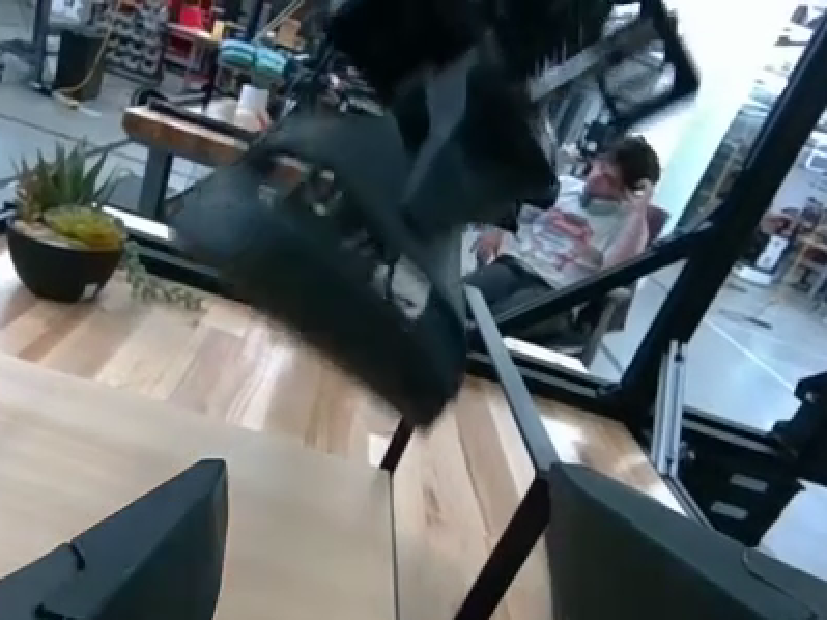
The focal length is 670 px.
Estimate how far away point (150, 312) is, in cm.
66.1
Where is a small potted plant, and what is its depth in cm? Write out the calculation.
Location: (65, 237)
Endpoints: (67, 148), (67, 301)
Apparent size = 301 - 148 = 153 px
Real size ≈ 14.8 cm
Distance = focal length · real size / apparent size = 670 · 14.8 / 153 = 64.8 cm
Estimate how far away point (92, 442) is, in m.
0.380
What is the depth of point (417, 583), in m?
0.428
